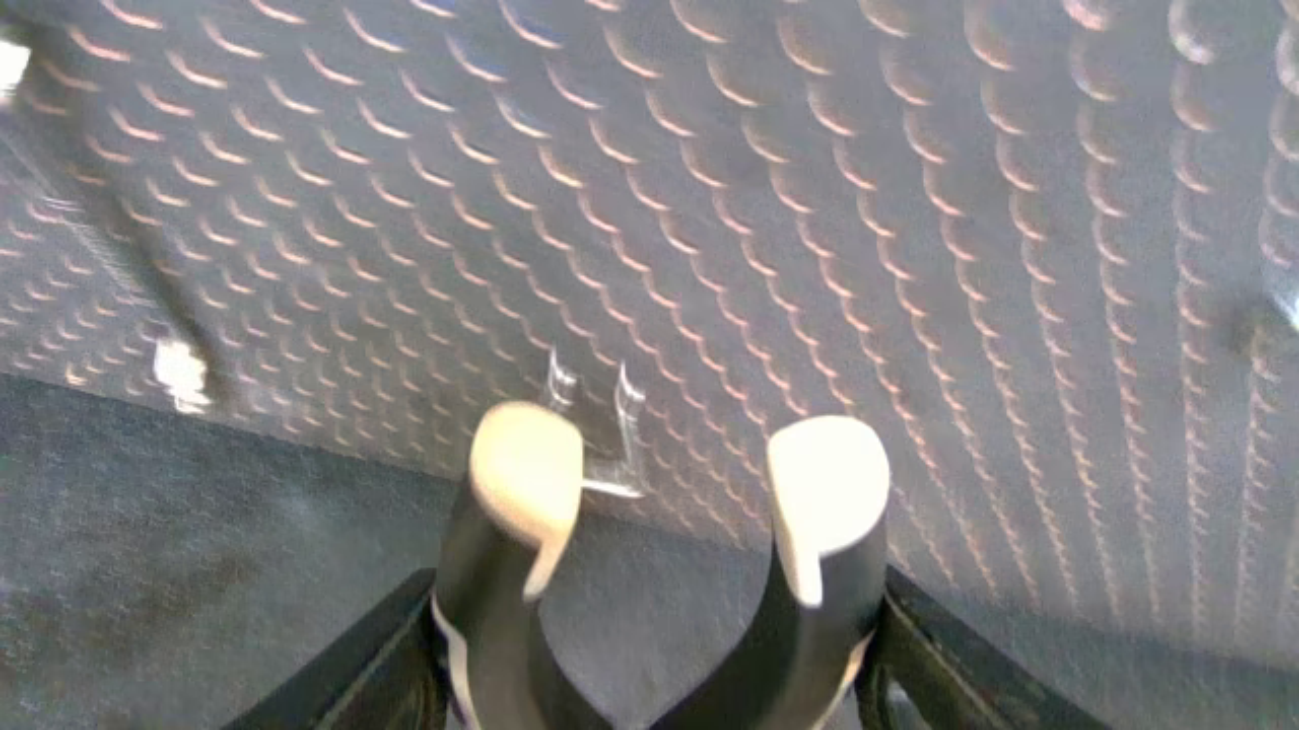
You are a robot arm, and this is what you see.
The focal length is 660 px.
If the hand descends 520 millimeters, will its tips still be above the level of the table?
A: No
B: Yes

A: No

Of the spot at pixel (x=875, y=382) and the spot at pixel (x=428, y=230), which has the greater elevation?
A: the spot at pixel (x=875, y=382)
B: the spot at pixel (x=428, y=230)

B: the spot at pixel (x=428, y=230)

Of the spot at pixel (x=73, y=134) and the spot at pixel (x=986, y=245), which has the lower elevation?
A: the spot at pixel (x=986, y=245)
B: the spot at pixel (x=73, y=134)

B: the spot at pixel (x=73, y=134)

